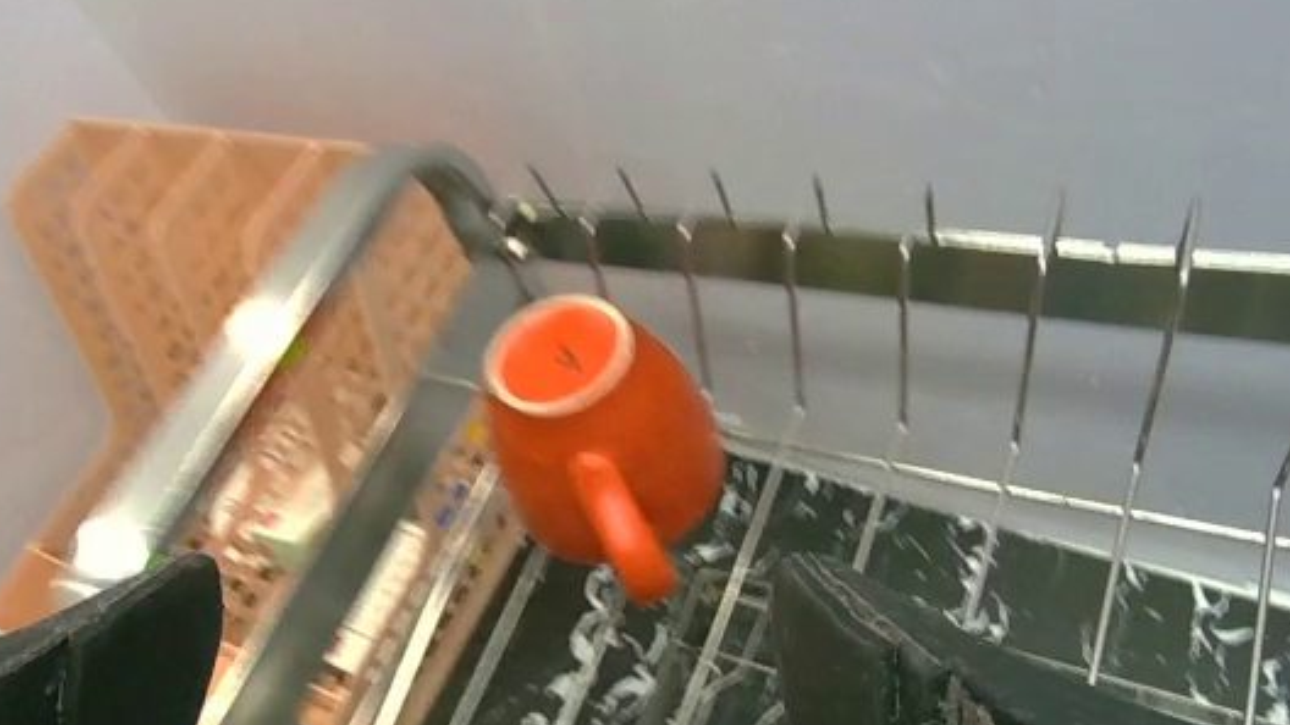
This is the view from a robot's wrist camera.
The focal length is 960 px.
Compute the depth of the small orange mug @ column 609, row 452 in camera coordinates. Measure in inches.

about 9.4 in

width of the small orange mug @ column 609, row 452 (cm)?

about 7.5 cm

